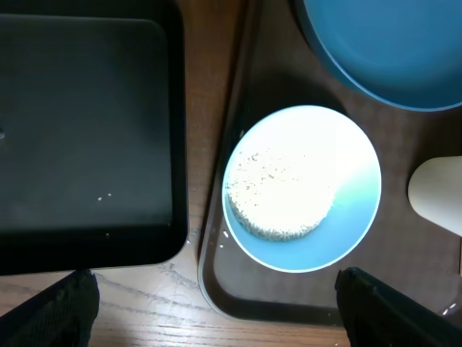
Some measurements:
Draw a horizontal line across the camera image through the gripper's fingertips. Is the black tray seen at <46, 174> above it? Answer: Yes.
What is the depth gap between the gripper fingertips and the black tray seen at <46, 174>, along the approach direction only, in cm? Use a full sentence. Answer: The gripper's remaining advance to be level with the black tray seen at <46, 174> is 14.3 cm.
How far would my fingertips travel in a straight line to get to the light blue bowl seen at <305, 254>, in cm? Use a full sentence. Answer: The separation between the fingertips and the light blue bowl seen at <305, 254> measures 17.3 cm.
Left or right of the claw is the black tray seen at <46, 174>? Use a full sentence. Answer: To grasp the black tray seen at <46, 174>, the jaws have to slide left.
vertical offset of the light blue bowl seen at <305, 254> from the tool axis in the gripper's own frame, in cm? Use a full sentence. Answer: In gripper coordinates, the vertical correction needed to align with the light blue bowl seen at <305, 254> is 9.5 cm down.
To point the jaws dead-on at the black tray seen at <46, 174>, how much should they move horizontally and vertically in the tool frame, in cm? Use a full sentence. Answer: To line the gripper up with the black tray seen at <46, 174> in its own frame, it should move 12.9 cm left and 3.4 cm down.
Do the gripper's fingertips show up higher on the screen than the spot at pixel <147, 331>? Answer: Yes.
